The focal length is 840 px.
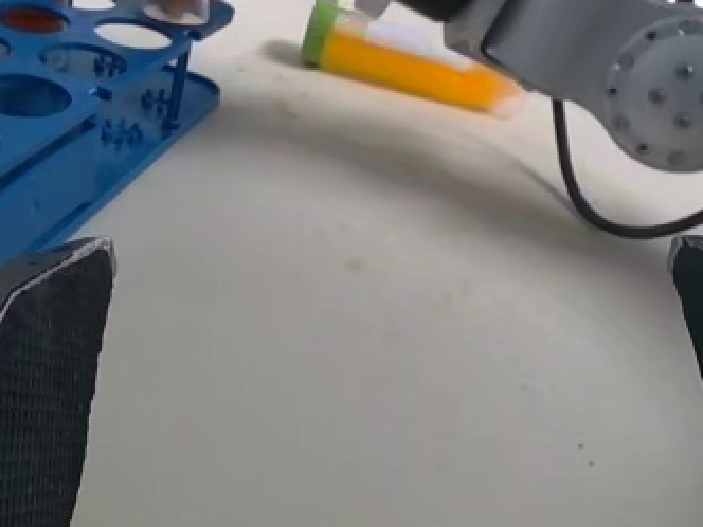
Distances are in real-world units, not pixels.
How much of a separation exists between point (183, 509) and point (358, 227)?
14.0 centimetres

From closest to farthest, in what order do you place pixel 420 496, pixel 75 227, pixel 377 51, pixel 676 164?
1. pixel 420 496
2. pixel 75 227
3. pixel 676 164
4. pixel 377 51

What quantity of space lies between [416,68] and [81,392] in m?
0.35

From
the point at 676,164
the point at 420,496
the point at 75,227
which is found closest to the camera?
the point at 420,496

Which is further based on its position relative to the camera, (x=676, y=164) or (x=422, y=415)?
(x=676, y=164)

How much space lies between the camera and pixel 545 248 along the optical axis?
322 millimetres

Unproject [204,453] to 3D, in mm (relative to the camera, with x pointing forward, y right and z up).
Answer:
(199, -34, -44)

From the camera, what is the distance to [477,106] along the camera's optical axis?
0.43 m

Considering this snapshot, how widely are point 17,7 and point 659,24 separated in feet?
0.73

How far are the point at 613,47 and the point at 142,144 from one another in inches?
6.77

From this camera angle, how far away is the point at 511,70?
1.014ft

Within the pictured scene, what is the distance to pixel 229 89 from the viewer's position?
377 mm

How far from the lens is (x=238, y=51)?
41.7cm

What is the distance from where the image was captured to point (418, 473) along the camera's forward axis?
21.2 cm

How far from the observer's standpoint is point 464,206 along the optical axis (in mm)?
336

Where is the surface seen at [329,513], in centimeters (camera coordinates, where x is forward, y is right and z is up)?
(19.4, -0.5, -5.6)

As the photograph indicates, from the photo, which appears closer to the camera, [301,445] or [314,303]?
[301,445]

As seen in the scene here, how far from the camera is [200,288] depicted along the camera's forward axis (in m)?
0.25

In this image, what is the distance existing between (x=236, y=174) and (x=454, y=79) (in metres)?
0.16

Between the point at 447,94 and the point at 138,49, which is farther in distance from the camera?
the point at 447,94

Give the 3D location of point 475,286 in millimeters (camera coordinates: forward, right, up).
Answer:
(289, 42, -7)

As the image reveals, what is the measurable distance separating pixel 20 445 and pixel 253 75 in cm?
34.2

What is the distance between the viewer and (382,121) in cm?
38.8
